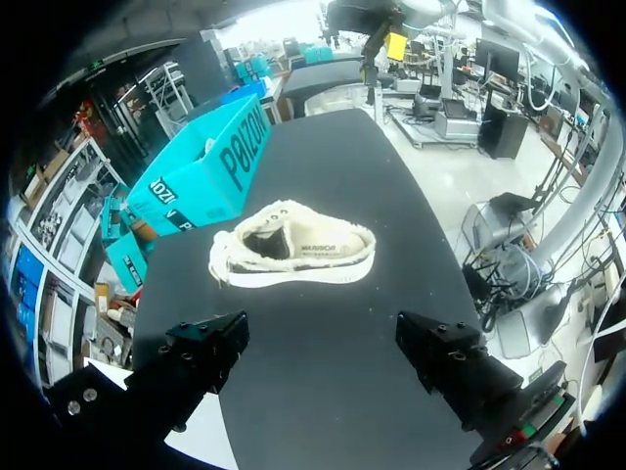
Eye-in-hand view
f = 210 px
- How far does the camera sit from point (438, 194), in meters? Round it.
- Approximately 1.27 m.
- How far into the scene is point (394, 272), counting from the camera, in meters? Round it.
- 0.29 m or so.
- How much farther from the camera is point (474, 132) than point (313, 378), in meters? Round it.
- Looks like 1.14 m.
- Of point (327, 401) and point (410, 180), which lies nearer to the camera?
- Point (327, 401) is the nearer one.
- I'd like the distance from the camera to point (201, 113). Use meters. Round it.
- About 1.07 m.
